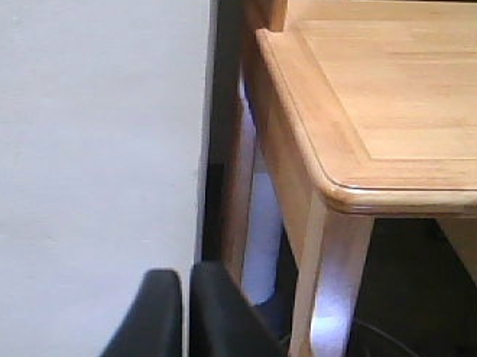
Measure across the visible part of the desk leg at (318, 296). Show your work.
Actual size ~ 4.9 cm
Opposite edges: (296, 292), (354, 304)
Size in the image = sqrt((354 - 296)**2 + (304 - 292)**2) = 59 px
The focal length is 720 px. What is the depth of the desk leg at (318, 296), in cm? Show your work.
Distance from the camera = focal length * actual size / size in the image = 720 * 4.9 / 59 = 59.8 cm
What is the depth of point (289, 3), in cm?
83.8
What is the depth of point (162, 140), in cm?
80.5
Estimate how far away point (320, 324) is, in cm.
60.0
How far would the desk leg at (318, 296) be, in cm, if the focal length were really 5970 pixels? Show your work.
Distance from the camera = focal length * actual size / size in the image = 5970 * 4.9 / 59 = 495.8 cm
